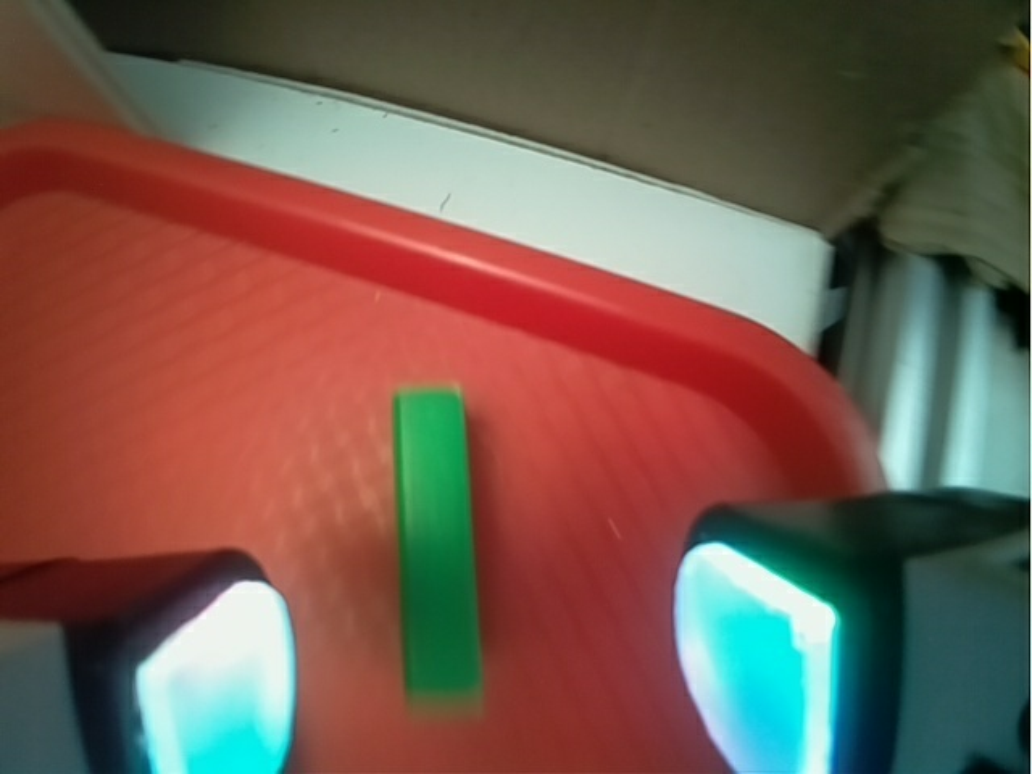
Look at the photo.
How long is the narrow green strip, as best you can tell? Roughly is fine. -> Roughly 0.06 m.
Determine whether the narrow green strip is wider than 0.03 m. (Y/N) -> N.
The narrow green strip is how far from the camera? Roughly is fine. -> Roughly 0.10 m.
